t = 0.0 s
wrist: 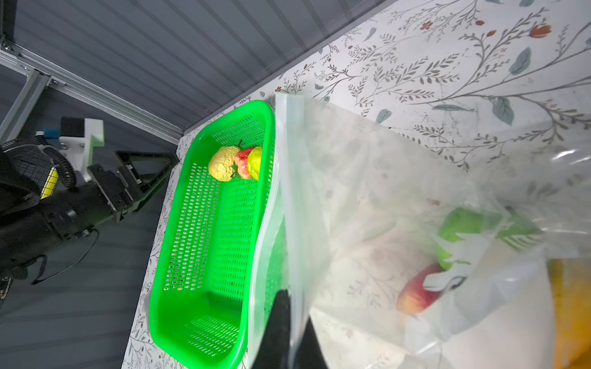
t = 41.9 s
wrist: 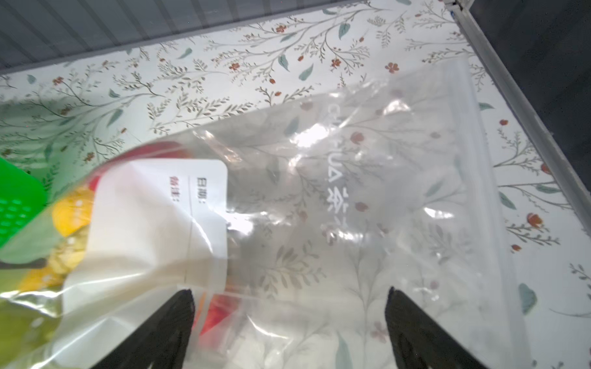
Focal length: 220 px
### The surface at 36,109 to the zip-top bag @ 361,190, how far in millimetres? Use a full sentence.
The 3D distance between the surface at 36,109 and the zip-top bag @ 361,190 comes to 485 mm.

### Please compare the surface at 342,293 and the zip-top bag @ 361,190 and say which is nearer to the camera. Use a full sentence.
Of the surface at 342,293 and the zip-top bag @ 361,190, nearest the camera position is the surface at 342,293.

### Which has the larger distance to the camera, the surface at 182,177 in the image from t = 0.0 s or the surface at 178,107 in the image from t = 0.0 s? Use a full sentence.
Comparing the surface at 182,177 in the image from t = 0.0 s with the surface at 178,107 in the image from t = 0.0 s, the object at greater depth is the surface at 178,107 in the image from t = 0.0 s.

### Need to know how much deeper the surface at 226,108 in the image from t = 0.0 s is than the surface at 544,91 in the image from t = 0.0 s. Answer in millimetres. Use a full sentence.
Subtracting the depth of the surface at 544,91 in the image from t = 0.0 s from that of the surface at 226,108 in the image from t = 0.0 s gives 423 mm.

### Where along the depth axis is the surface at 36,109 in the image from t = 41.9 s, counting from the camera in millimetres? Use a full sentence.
The camera sees the surface at 36,109 in the image from t = 41.9 s at a depth of 322 mm.

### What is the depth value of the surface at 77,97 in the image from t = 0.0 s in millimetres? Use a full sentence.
The depth of the surface at 77,97 in the image from t = 0.0 s is 623 mm.

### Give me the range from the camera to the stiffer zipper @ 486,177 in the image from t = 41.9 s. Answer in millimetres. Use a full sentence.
Looking through the camera, the stiffer zipper @ 486,177 in the image from t = 41.9 s is about 213 mm away.

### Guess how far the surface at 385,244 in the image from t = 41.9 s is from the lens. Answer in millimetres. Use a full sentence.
The surface at 385,244 in the image from t = 41.9 s lies at roughly 201 mm from the camera.

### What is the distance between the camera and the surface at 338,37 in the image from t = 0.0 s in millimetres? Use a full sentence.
The image puts the surface at 338,37 in the image from t = 0.0 s at a depth of 446 mm.

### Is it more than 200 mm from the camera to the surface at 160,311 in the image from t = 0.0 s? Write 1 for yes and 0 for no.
1

